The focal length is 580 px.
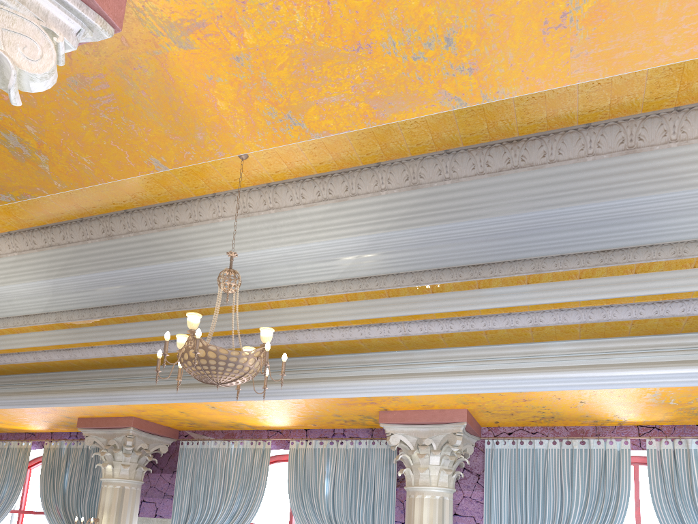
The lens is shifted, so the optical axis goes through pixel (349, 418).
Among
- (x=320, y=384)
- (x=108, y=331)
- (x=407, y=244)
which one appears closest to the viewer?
(x=407, y=244)

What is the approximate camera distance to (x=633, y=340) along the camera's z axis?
566 centimetres

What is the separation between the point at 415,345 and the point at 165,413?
375 cm

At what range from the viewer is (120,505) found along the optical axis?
28.0ft

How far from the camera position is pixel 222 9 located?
67.8 inches

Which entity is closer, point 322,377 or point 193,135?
point 193,135

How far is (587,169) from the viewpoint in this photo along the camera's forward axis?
180 inches

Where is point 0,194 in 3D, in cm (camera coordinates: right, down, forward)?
(-167, -107, 279)

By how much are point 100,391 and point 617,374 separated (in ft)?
20.2

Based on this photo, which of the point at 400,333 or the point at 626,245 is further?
the point at 400,333

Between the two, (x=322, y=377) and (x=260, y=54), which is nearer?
(x=260, y=54)

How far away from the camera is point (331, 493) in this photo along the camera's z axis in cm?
805

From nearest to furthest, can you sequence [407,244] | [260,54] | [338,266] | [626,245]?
[260,54], [626,245], [407,244], [338,266]

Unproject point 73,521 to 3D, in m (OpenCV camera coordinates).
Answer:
(-4.52, 1.68, 9.60)

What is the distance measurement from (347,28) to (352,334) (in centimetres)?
441

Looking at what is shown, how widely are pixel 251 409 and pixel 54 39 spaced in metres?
5.92

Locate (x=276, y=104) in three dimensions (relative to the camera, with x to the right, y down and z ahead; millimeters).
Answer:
(-260, -1128, 2092)

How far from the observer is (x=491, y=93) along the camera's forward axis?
6.50 ft

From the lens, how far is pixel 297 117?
215 centimetres

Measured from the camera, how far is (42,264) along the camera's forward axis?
672cm

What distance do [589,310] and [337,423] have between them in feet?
12.2

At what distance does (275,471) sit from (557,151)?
610cm

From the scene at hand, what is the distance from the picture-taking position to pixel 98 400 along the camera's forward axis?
7.69 metres
